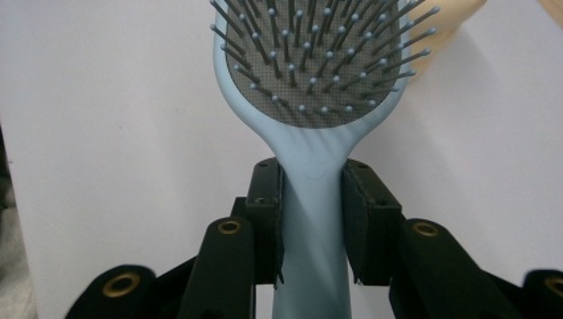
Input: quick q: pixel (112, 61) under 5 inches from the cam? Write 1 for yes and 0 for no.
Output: 0
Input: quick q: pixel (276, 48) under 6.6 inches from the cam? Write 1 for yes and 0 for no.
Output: 1
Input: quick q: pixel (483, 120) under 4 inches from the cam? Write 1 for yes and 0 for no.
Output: 0
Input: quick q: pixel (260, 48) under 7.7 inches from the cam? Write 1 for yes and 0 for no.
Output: 1
